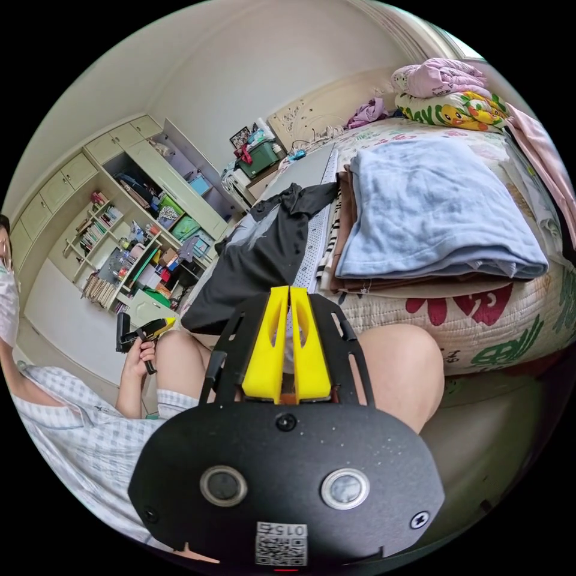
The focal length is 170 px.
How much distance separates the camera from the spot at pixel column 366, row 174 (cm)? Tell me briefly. 30 cm, roughly.
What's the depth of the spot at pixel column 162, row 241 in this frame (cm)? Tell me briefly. Approximately 220 cm.
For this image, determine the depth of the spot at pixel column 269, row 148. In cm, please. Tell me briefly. Its depth is about 191 cm.
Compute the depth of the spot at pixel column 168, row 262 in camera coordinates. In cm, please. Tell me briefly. It's about 226 cm away.
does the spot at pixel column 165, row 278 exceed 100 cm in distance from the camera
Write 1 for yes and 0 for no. 1
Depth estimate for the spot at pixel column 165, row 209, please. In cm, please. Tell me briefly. It's 215 cm away.
